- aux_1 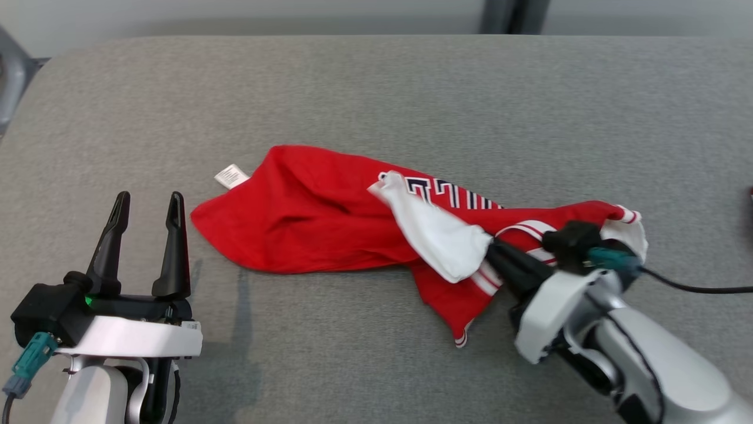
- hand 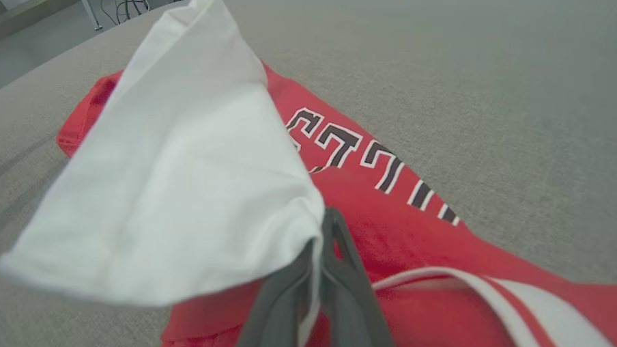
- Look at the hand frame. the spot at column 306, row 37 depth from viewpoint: 37 cm
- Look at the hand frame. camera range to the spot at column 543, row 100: 22 cm
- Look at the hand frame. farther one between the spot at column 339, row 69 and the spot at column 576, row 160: the spot at column 339, row 69
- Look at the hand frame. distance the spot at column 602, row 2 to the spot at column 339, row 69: 42 cm
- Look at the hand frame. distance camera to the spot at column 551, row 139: 19 cm
